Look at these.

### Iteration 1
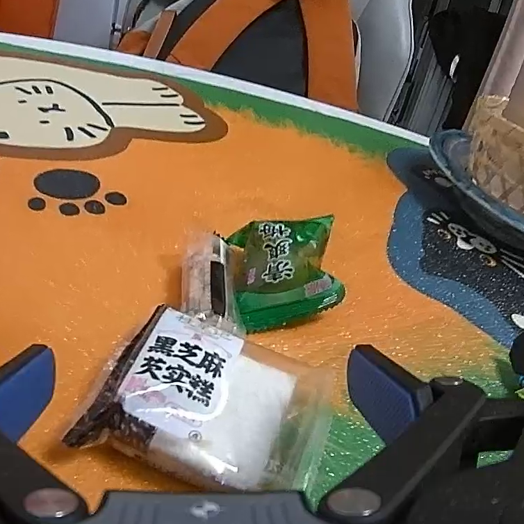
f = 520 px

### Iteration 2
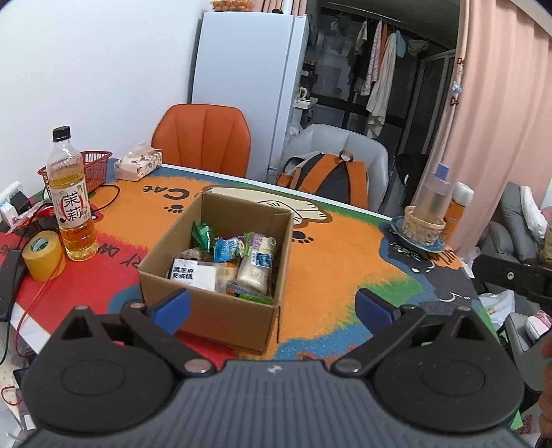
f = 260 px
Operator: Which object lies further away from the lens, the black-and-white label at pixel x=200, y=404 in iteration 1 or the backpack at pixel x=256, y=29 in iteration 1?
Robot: backpack
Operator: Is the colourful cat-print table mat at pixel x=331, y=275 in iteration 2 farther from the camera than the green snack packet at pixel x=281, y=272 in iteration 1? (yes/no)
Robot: yes
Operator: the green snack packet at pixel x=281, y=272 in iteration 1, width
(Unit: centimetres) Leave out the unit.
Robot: 3.8
